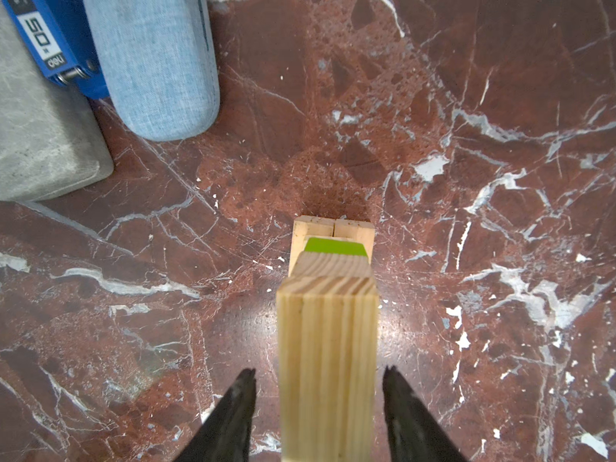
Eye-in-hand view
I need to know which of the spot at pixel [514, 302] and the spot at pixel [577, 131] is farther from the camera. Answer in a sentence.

The spot at pixel [514, 302] is the farther one.

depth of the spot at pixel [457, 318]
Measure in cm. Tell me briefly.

18.9 centimetres, roughly.

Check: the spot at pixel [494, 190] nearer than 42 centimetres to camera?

Yes

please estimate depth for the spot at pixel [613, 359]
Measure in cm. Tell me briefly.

About 18.2 centimetres from the camera.

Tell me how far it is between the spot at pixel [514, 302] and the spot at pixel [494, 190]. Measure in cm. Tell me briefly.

Straight line: 7.9 centimetres.

